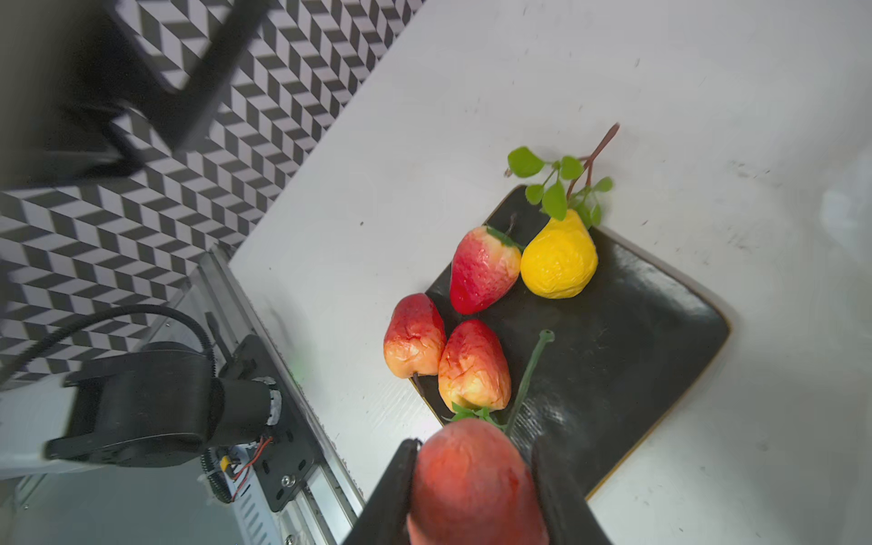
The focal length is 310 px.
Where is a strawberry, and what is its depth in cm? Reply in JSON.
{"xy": [482, 271], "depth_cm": 25.0}
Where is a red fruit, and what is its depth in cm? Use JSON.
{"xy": [473, 482], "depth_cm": 7.3}
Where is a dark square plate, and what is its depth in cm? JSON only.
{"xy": [637, 330], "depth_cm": 22.3}
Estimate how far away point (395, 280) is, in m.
0.33
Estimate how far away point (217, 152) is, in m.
0.44
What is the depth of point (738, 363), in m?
0.20
